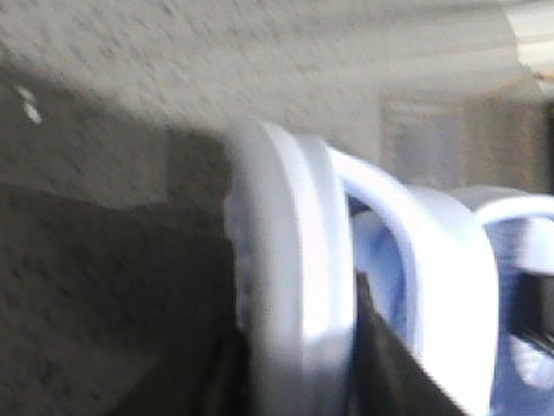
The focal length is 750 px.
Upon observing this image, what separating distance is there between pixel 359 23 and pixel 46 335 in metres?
0.287

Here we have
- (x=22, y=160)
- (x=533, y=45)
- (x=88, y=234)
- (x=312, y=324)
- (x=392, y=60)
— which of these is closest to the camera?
(x=312, y=324)

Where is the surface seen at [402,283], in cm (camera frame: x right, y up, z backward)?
(3.3, -2.0, -19.8)

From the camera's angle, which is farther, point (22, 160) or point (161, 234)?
point (161, 234)

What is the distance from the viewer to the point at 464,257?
179 millimetres

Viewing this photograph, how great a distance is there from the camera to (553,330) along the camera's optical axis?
0.315m

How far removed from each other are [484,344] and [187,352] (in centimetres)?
10.3

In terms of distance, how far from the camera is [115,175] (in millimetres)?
206

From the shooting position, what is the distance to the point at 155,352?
0.720ft

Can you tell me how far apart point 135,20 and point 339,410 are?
0.145 meters

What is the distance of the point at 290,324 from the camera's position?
4.26 inches

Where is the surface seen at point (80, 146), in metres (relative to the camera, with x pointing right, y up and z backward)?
(-0.050, 0.016, -0.193)

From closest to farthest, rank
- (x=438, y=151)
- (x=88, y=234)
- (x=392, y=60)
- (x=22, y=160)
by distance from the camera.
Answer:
(x=22, y=160) → (x=88, y=234) → (x=392, y=60) → (x=438, y=151)

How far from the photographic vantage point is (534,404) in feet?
1.044

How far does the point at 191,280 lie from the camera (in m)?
0.239

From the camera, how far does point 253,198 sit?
0.395 ft

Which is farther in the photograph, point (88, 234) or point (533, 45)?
point (533, 45)

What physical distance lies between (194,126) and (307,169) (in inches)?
5.07

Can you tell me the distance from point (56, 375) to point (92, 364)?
0.52 inches

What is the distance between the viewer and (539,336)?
31.9 cm

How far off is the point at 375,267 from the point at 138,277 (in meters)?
0.067

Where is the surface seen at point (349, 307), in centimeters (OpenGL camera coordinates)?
(1.1, -1.5, -11.2)

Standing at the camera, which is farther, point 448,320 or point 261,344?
point 448,320
